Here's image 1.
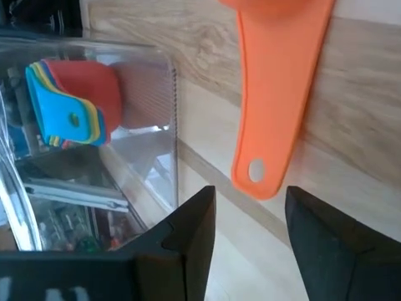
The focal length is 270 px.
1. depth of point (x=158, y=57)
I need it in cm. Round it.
19
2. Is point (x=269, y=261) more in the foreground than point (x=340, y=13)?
No.
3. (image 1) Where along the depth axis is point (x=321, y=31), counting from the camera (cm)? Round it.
9
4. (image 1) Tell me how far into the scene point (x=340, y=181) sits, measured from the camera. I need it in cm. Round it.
10
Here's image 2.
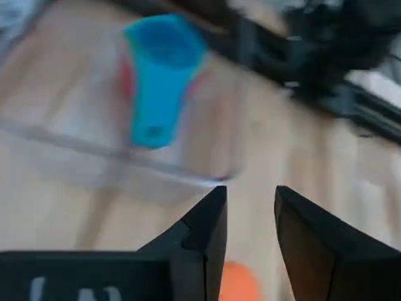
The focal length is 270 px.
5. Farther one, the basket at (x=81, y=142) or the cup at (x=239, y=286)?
basket
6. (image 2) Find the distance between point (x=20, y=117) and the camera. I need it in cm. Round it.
25
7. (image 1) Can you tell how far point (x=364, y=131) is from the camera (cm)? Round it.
9
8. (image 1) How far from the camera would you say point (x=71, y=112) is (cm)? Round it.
18
